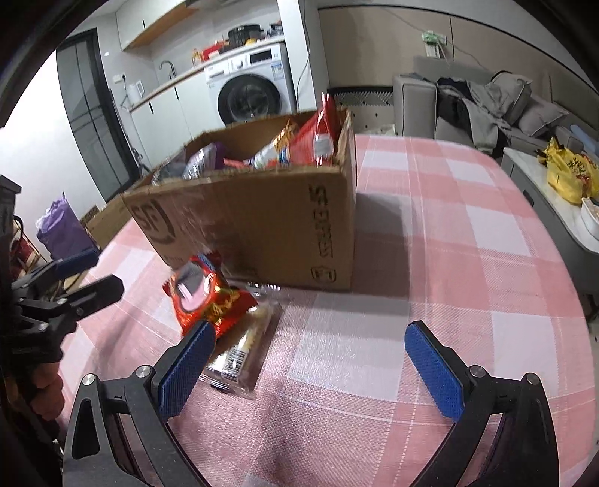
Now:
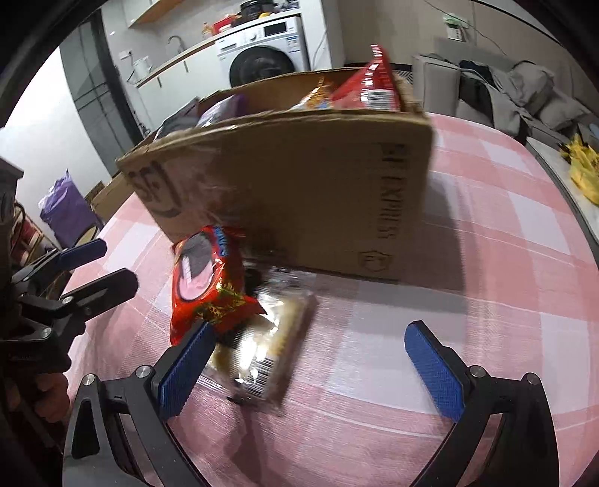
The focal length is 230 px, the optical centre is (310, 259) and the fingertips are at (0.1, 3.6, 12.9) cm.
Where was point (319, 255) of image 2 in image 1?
[281, 272]
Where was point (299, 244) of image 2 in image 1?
[265, 264]
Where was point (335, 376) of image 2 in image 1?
[296, 367]
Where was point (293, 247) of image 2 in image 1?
[261, 267]
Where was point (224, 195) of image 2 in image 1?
[207, 228]
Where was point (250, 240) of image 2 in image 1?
[230, 262]
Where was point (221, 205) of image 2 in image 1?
[205, 235]
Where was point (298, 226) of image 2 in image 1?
[264, 250]
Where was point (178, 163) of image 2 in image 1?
[172, 202]
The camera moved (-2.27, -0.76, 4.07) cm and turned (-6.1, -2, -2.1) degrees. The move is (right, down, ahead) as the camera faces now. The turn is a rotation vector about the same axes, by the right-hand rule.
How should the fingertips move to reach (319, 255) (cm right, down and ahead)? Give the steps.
Same point in image 1: (281, 272)
Lens distortion: small
Without the rotation = (281, 272) rotated by (6.1, 2, 2.1) degrees = (289, 247)
Shift in x = 289 − 319 = -30 px
Pixels from centre = 289 − 310 = -21 px
Depth = (focal length × move right − pixels from centre × move ahead) / shift = (230 × (-2.27) − (-21) × 4.07) / (-30) = (-522.1 − (-85.47)) / (-30) = -436.63 / (-30) = 14.6 cm
Right of the camera = (x − centre x) × depth / focal length = (319 − 310) × 14.6 / 230 = 0.6 cm
Down from the camera = (y − centre y) × depth / focal length = (255 − 259) × 14.6 / 230 = -0.3 cm
From the fingertips = (right, down, depth) − fingertips = (0.6, -0.3, 14.6) − (0.1, 3.6, 12.9) = (0.5, -3.9, 1.7) cm
Would the fingertips close on that exact spot? no
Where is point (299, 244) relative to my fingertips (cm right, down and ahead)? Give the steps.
Same point in image 1: (265, 264)
Lens distortion: small
Without the rotation = (265, 264) rotated by (6.1, 2, 2.1) degrees = (273, 238)
Shift in x = 273 − 299 = -26 px
Pixels from centre = 273 − 310 = -37 px
Depth = (focal length × move right − pixels from centre × move ahead) / shift = (230 × (-2.27) − (-37) × 4.07) / (-26) = (-522.1 − (-150.59)) / (-26) = -371.51 / (-26) = 14.3 cm
Right of the camera = (x − centre x) × depth / focal length = (299 − 310) × 14.3 / 230 = -0.7 cm
Down from the camera = (y − centre y) × depth / focal length = (244 − 259) × 14.3 / 230 = -0.9 cm
From the fingertips = (right, down, depth) − fingertips = (-0.7, -0.9, 14.3) − (0.1, 3.6, 12.9) = (-0.8, -4.5, 1.4) cm
Would the fingertips close on that exact spot? no
